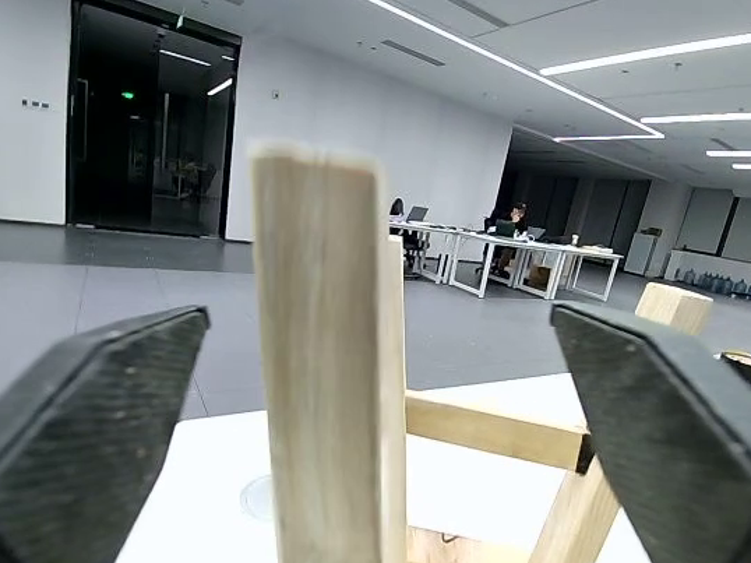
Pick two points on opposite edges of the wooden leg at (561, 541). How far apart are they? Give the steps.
Actual span ≈ 3.9 cm
Endpoints: (541, 533), (596, 557)
Apparent span = √((596 − 541)² + (557 − 533)²) = 60 px
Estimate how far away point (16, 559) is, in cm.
5.5
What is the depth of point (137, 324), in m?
0.079
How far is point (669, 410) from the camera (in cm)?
6.6
